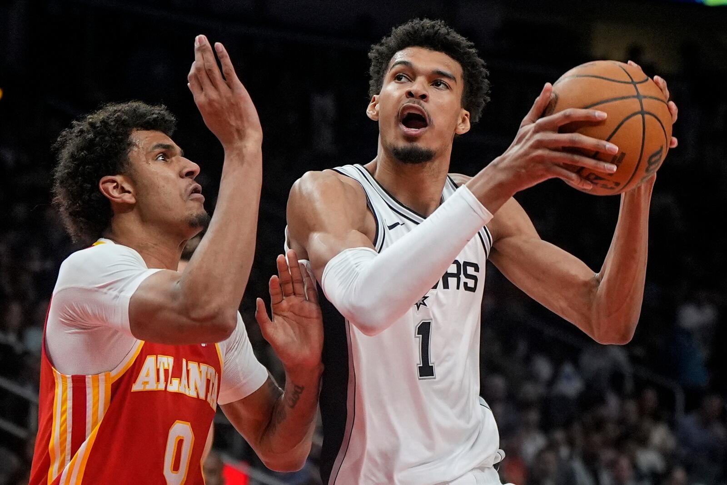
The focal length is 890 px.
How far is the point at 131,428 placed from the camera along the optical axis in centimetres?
293

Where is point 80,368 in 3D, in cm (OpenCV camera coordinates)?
(-93, 41, 292)

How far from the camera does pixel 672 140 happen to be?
2945 mm

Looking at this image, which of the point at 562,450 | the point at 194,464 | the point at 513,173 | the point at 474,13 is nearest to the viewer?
the point at 513,173

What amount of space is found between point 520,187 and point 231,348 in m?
1.50

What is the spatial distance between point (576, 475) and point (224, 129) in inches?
274

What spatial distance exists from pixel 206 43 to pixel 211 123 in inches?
9.8

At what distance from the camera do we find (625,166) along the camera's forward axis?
103 inches

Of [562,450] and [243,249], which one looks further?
[562,450]

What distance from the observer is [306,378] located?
3391mm

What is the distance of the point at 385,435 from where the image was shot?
3154mm

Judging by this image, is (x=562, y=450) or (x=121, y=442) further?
(x=562, y=450)

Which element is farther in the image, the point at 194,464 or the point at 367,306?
the point at 194,464

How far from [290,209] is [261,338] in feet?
20.0

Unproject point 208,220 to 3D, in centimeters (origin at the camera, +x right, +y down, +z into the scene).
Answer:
(-56, -8, 324)

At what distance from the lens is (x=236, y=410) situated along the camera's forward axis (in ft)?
12.0

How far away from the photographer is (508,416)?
9.46 meters

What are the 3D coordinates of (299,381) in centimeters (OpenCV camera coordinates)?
(-25, 53, 340)

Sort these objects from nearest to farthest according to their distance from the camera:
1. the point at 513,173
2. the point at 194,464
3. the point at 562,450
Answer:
1. the point at 513,173
2. the point at 194,464
3. the point at 562,450

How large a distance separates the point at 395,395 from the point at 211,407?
66 centimetres

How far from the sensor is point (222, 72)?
2805mm

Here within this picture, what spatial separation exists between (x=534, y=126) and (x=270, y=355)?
21.8 feet

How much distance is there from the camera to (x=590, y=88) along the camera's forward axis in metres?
2.67
